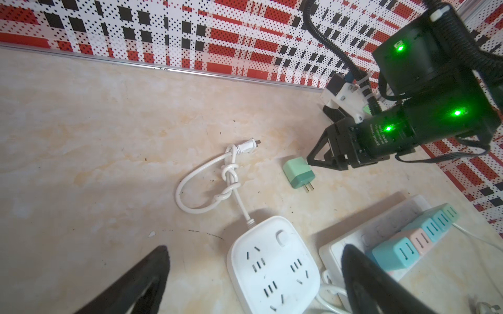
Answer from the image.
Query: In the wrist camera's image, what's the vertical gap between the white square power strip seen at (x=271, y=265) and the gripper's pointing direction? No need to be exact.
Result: The vertical component of the white square power strip seen at (x=271, y=265)'s offset from the gripper axis, in the wrist image, is 116 mm down.
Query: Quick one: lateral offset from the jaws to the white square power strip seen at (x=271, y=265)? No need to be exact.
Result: Relative to the jaws, the side-to-side position of the white square power strip seen at (x=271, y=265) is 21 mm to the right.
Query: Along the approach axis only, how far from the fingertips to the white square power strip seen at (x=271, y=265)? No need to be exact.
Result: Moving straight along its axis, the tool tip reaches the level of the white square power strip seen at (x=271, y=265) after 71 mm.
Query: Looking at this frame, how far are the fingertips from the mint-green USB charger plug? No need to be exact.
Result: The Euclidean distance from the gripper fingertips to the mint-green USB charger plug is 232 mm.
